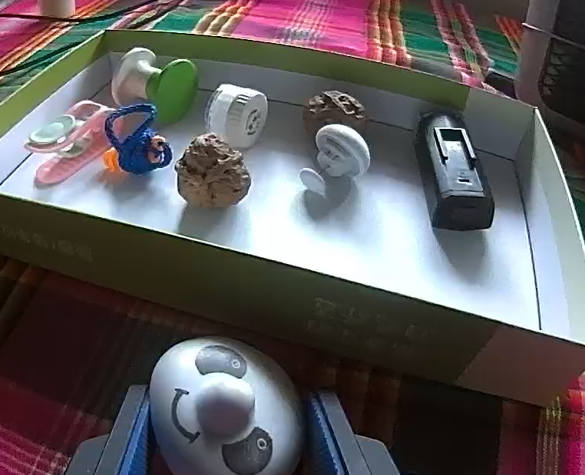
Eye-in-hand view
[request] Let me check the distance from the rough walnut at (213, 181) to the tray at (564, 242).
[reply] Estimated: 13.3cm.
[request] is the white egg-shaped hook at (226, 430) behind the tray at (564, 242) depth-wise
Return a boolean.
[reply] false
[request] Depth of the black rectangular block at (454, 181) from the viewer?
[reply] I'd estimate 18.5cm.
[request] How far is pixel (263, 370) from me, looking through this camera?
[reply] It's 11.6cm away.
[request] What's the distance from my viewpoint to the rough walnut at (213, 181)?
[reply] 16.6cm, roughly.
